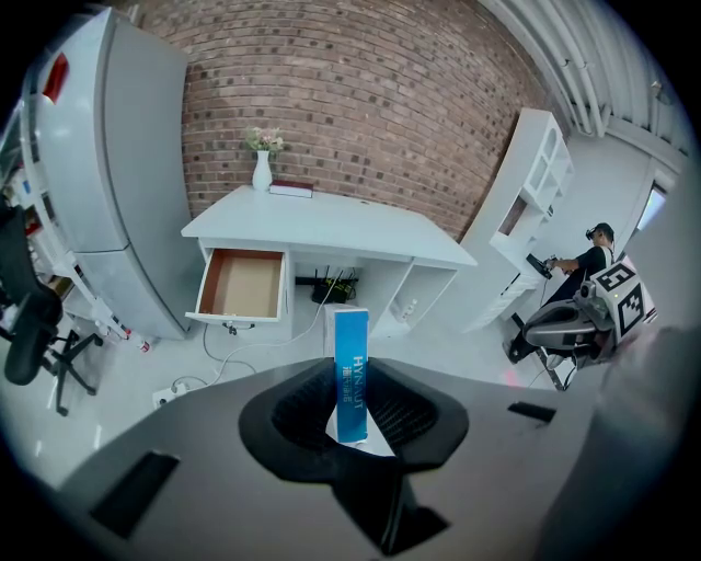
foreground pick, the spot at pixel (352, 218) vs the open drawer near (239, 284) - The open drawer near (239, 284).
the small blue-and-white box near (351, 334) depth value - 9.6 cm.
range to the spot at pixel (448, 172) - 106.4 cm.
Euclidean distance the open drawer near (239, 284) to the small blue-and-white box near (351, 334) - 72.3 cm.
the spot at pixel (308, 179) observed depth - 92.1 cm.
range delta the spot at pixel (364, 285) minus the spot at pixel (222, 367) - 52.5 cm.
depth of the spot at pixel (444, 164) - 101.6 cm.
